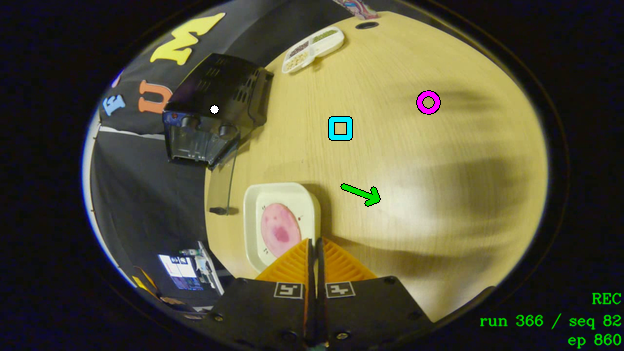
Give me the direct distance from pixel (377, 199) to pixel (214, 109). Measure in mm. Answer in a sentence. I'd say 281 mm.
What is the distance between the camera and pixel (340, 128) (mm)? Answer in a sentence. It's 162 mm away.
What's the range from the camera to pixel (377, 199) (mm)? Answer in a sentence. The camera is 129 mm from pixel (377, 199).
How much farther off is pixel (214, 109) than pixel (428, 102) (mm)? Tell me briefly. 107 mm more distance.
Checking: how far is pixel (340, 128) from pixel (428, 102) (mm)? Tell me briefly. Straight line: 101 mm.
